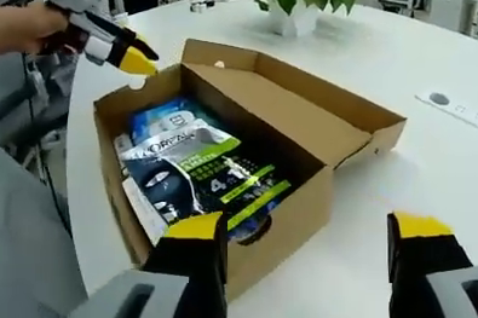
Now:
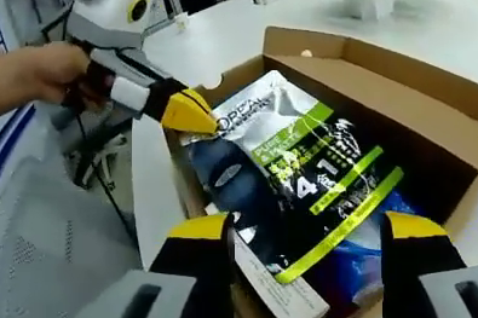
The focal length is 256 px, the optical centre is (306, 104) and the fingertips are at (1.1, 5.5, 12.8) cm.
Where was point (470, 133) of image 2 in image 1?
[339, 137]
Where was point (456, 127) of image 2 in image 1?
[328, 132]
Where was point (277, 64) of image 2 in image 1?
[191, 74]
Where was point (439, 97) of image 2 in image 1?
[329, 109]
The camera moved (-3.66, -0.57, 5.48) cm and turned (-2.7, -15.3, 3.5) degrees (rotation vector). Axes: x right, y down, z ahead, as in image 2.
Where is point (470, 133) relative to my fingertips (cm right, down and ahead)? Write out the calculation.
In image 1: (339, 137)
Lens distortion: too large to triangulate
Depth by eye ≈ 19.1 cm
Right of the camera ≈ 14.5 cm
Down from the camera ≈ 2.6 cm
Offset = (right, down, depth) - fingertips = (14.5, 2.6, 19.1) - (1.1, 5.5, 12.8) = (13.4, -2.9, 6.3) cm
Would the fingertips close on that exact spot? no
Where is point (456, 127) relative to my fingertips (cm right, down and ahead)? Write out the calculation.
In image 1: (328, 132)
Lens distortion: too large to triangulate
Depth by eye ≈ 20.0 cm
Right of the camera ≈ 13.5 cm
Down from the camera ≈ 2.1 cm
Offset = (right, down, depth) - fingertips = (13.5, 2.1, 20.0) - (1.1, 5.5, 12.8) = (12.4, -3.4, 7.2) cm
Would the fingertips close on that exact spot? no
